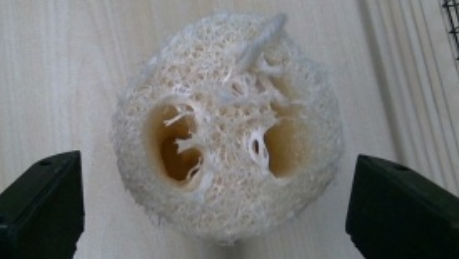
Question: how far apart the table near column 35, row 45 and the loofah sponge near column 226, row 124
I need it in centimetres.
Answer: 13.2 centimetres

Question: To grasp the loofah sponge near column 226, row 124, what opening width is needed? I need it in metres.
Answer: 0.062 metres

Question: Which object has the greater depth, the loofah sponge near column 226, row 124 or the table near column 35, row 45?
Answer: The table

